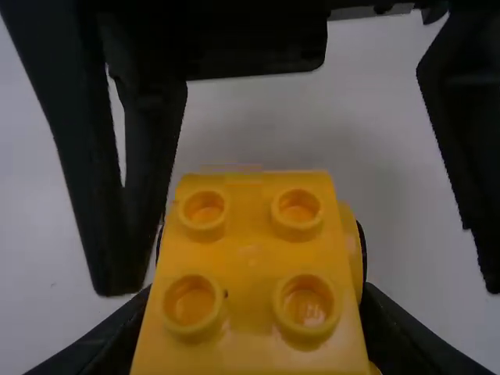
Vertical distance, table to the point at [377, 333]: 0.028m.
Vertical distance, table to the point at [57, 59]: 0.079m.
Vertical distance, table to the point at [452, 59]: 0.064m.
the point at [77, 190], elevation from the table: 0.059m.
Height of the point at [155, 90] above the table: 0.057m.
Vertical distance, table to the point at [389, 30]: 0.000m.
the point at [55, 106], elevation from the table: 0.072m.
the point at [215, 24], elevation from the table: 0.066m.
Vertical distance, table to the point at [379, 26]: 0.000m.
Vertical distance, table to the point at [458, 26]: 0.072m.
